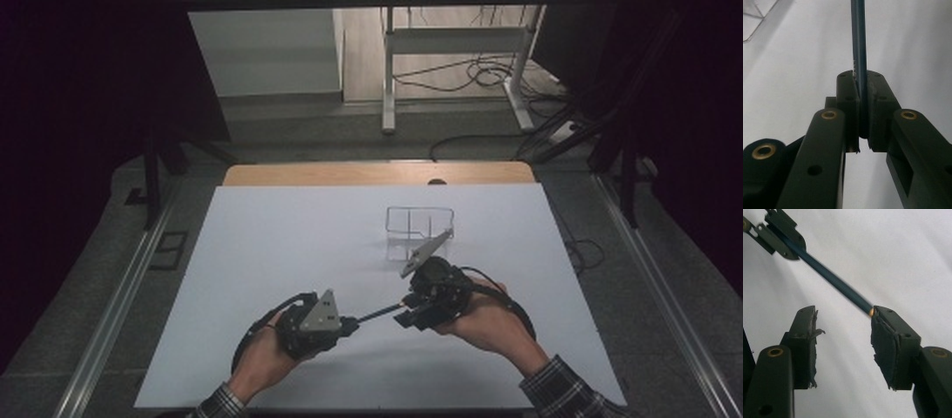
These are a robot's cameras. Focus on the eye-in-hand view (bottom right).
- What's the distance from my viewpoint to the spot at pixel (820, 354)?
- 21.9 cm
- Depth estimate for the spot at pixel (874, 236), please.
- 24.9 cm
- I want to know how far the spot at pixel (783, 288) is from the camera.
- 23.8 cm
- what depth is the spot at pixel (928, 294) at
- 23.0 cm
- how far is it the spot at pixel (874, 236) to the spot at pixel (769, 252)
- 14.8 cm
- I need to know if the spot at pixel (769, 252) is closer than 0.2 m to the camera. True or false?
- true
